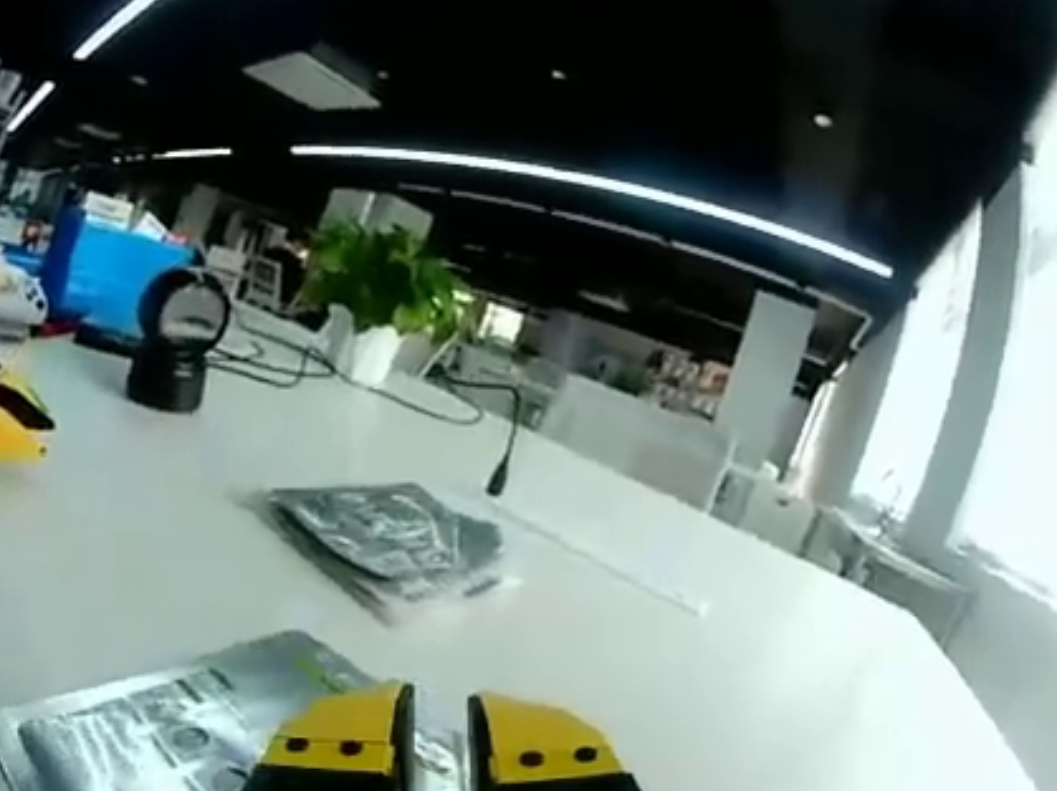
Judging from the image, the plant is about 28.2 centimetres long.
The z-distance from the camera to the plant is 94.5 centimetres.
